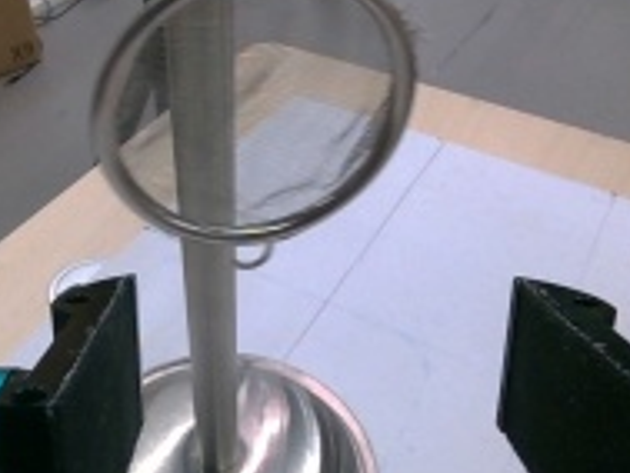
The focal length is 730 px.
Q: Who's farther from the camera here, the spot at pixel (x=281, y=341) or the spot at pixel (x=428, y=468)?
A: The spot at pixel (x=281, y=341).
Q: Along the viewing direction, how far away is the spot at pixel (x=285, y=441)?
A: ~343 mm.
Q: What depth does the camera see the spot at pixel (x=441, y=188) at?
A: ~516 mm.
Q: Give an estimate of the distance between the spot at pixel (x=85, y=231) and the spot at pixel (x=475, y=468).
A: ~292 mm.
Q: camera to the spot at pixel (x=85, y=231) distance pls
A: ~481 mm.
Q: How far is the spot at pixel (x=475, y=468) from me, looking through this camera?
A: ~349 mm.
